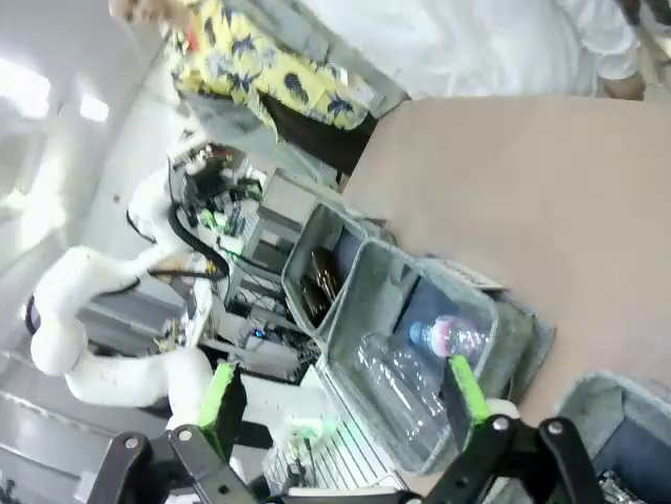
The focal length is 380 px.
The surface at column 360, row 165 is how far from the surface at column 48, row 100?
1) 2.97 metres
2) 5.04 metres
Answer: 1
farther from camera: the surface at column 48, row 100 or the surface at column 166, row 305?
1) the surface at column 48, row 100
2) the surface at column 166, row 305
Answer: 2
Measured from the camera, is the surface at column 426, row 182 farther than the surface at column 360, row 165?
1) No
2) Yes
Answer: 1
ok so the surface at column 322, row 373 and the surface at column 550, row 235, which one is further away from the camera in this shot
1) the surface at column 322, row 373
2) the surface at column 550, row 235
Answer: 1
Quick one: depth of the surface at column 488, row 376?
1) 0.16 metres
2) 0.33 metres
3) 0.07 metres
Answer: 2
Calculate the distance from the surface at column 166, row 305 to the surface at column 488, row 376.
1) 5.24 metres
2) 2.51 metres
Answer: 1
